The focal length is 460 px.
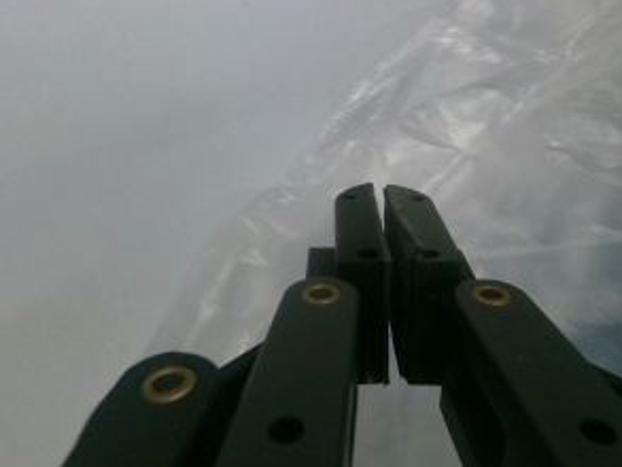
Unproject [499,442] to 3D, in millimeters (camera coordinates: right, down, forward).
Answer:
(26, 29, 62)

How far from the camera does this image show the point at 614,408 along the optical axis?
5.0cm

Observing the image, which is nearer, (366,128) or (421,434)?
(421,434)

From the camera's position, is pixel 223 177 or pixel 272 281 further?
pixel 223 177

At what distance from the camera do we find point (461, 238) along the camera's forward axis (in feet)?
0.446

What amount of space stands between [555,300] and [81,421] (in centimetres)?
12.8

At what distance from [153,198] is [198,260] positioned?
2.4cm

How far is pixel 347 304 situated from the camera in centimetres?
7.3

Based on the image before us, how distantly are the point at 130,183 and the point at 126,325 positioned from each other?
4.4 cm

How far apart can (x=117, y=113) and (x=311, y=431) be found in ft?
0.445

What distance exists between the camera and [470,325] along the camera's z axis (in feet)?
0.221

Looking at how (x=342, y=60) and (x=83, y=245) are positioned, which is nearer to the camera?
(x=83, y=245)

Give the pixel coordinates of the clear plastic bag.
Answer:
[536,162]

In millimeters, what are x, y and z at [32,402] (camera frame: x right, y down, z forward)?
(-65, 40, 113)

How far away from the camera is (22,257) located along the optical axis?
12.8 cm

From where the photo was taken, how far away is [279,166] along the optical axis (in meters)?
0.154

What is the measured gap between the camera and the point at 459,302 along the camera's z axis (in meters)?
0.072

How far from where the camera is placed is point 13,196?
136 millimetres
